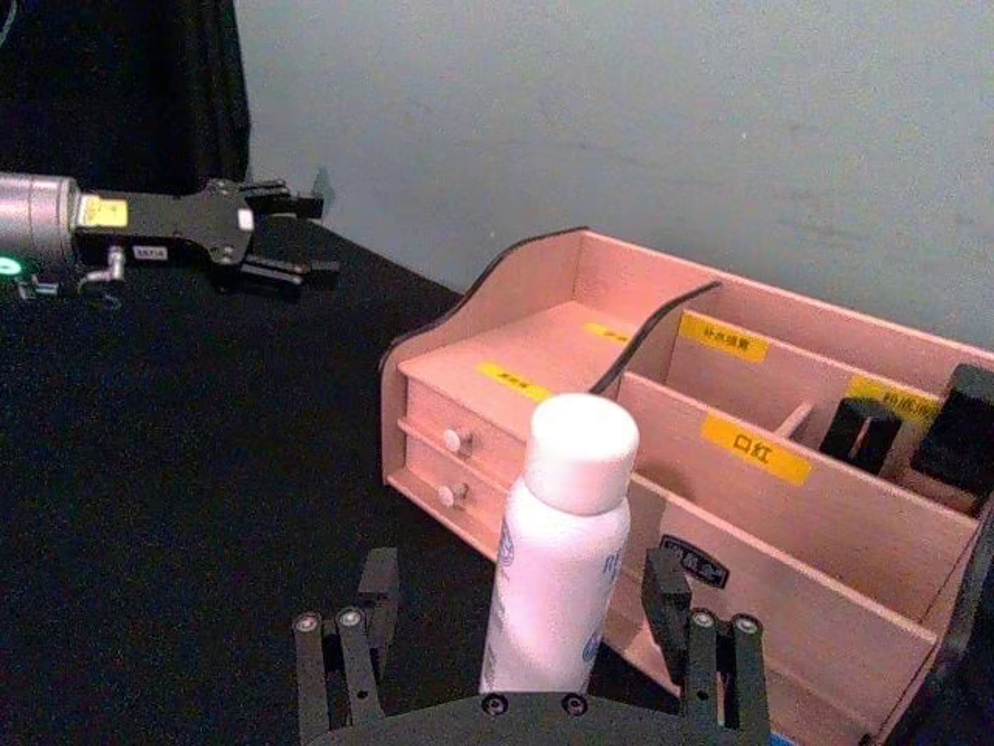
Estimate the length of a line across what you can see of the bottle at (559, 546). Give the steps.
Actual size ≈ 4.1 cm
Opposite edges: (502, 537), (621, 557)
Size in the image = √((621 - 502)² + (557 - 537)²) = 121 px
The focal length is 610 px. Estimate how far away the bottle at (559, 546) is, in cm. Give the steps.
Depth = focal length · actual size / size in the image = 610 · 4.1 / 121 = 20.7 cm
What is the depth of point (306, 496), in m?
0.37
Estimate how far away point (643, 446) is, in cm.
32.2
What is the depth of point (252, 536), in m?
0.34
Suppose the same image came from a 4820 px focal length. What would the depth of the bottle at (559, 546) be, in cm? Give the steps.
Depth = focal length · actual size / size in the image = 4820 · 4.1 / 121 = 163.3 cm
